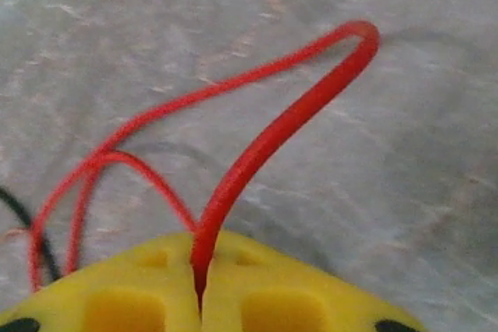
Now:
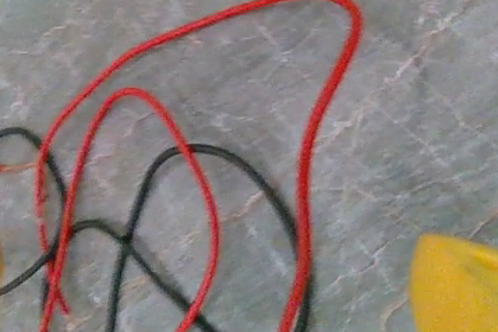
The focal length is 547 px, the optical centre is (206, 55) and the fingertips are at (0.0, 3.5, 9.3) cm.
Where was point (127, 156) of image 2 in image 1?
[139, 233]
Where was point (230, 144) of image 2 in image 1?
[273, 227]
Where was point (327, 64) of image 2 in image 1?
[406, 120]
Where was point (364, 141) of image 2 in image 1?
[475, 238]
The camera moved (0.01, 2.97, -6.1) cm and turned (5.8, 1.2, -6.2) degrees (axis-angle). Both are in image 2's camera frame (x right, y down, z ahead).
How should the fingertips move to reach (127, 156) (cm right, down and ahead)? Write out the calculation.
Same point in image 1: (139, 233)
Lens distortion: small
Corrected for the turn = (139, 233) rotated by (-5.8, -1.2, 6.2) degrees = (102, 288)
Parallax in y = 288 - 156 = 132 px
Pixels from centre = 288 - 55 = 233 px
Depth = (focal length * move down - pixels from centre * move ahead) / parallax = (547 * 2.97 - 233 * (-6.1)) / 132 = (1624.59 - (-1421.3)) / 132 = 3045.89 / 132 = 23.1 cm
Right of the camera = (x - centre x) * depth / focal length = (127 - 206) * 23.1 / 547 = -3.3 cm
Down from the camera = (y - centre y) * depth / focal length = (156 - 55) * 23.1 / 547 = 4.3 cm
Offset = (right, down, depth) - fingertips = (-3.3, 4.3, 23.1) - (0.0, 3.5, 9.3) = (-3.3, 0.8, 13.8) cm
Would the fingertips close on that exact spot? no
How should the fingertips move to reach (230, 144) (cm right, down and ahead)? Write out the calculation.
Same point in image 1: (273, 227)
Lens distortion: small
Corrected for the turn = (273, 227) rotated by (-5.8, -1.2, 6.2) degrees = (241, 295)
Parallax in y = 295 - 144 = 151 px
Pixels from centre = 295 - 55 = 240 px
Depth = (focal length * move down - pixels from centre * move ahead) / parallax = (547 * 2.97 - 240 * (-6.1)) / 151 = (1624.59 - (-1464)) / 151 = 3088.59 / 151 = 20.5 cm
Right of the camera = (x - centre x) * depth / focal length = (230 - 206) * 20.5 / 547 = 0.9 cm
Down from the camera = (y - centre y) * depth / focal length = (144 - 55) * 20.5 / 547 = 3.3 cm
Offset = (right, down, depth) - fingertips = (0.9, 3.3, 20.5) - (0.0, 3.5, 9.3) = (0.9, -0.2, 11.2) cm
Would the fingertips close on that exact spot? no
